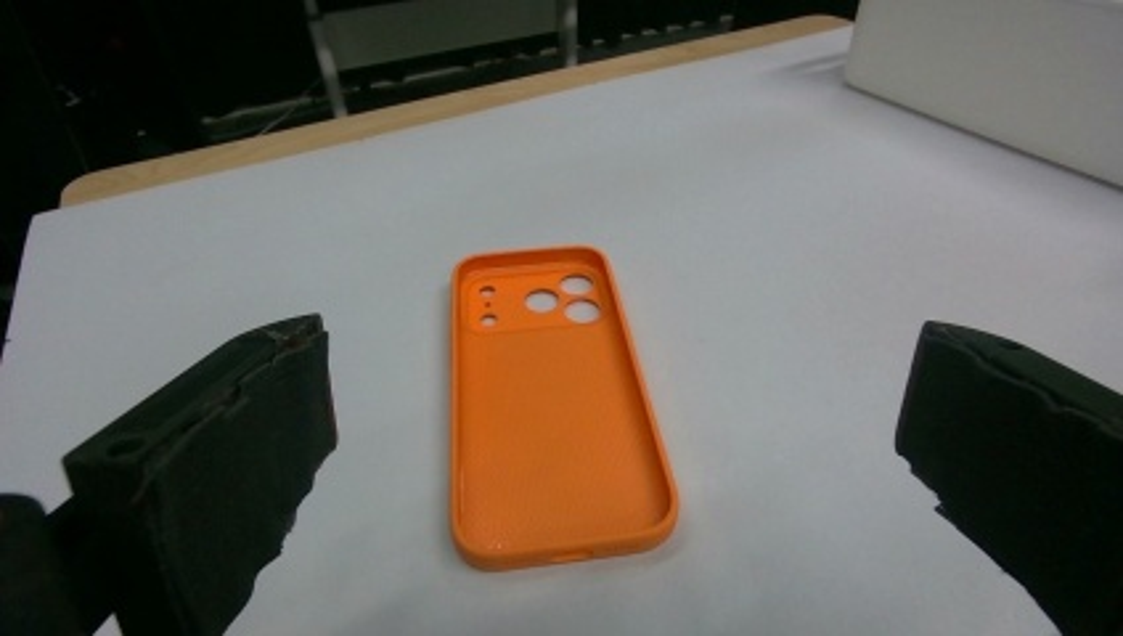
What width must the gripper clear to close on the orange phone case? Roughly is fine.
8cm
